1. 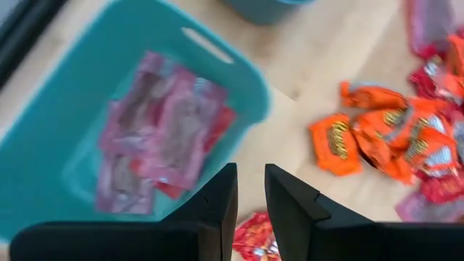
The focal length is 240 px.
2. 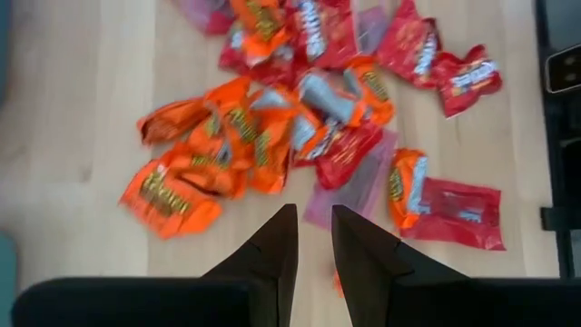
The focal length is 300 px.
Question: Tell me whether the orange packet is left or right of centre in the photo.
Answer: Right

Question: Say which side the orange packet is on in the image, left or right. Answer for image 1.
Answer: Right

